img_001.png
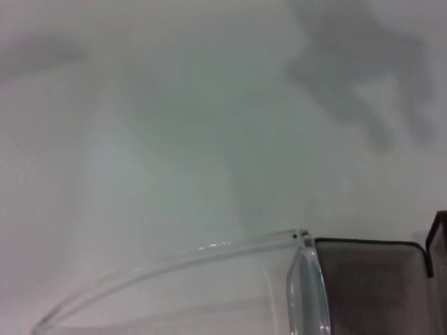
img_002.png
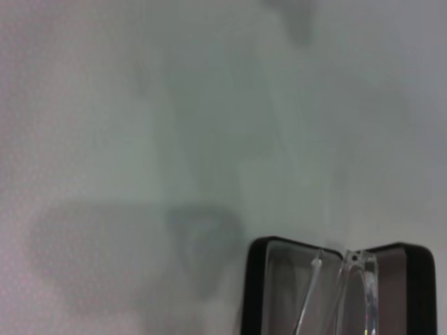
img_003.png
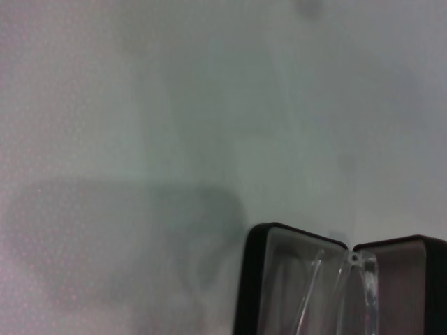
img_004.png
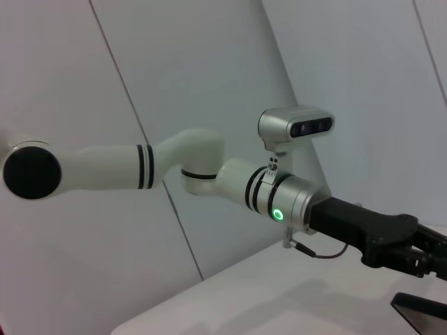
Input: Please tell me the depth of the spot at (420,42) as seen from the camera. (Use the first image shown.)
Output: 13.0 inches
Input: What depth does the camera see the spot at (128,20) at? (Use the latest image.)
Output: 35.2 inches
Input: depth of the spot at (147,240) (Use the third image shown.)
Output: 7.6 inches
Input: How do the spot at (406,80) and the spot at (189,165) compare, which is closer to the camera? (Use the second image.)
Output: the spot at (189,165)
